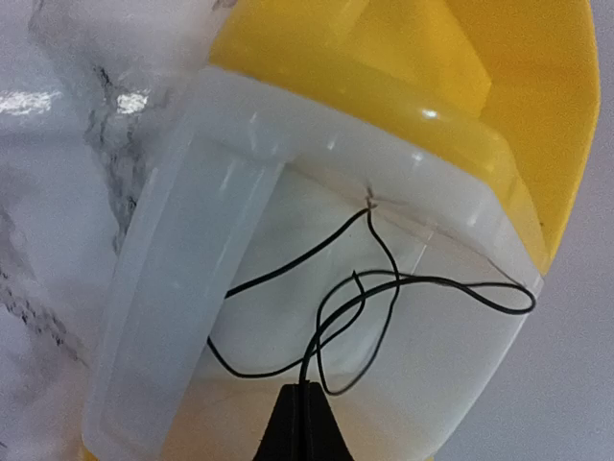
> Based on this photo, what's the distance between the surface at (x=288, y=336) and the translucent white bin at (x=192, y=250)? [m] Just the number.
0.102
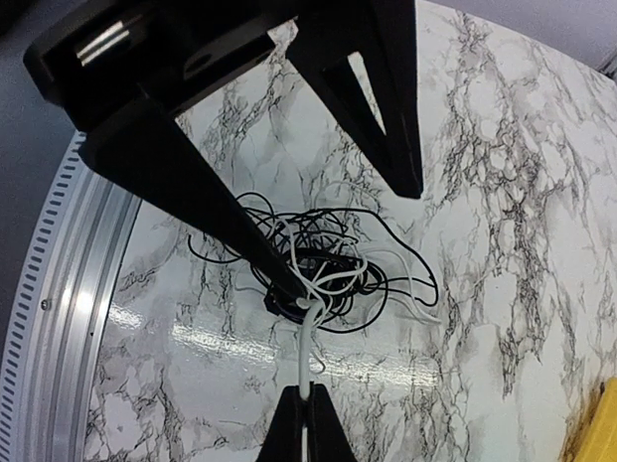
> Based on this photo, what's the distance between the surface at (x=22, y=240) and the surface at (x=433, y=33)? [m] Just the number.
0.590
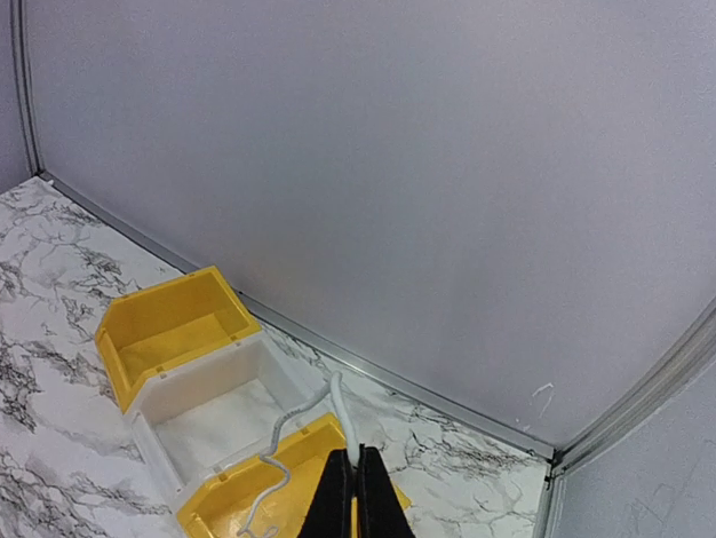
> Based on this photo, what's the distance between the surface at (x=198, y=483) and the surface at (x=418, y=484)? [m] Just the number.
0.242
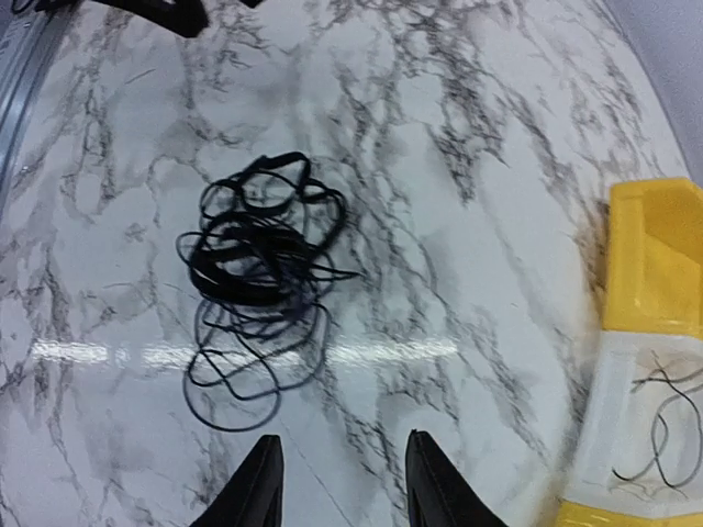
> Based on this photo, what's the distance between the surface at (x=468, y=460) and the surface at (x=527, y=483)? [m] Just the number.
0.055
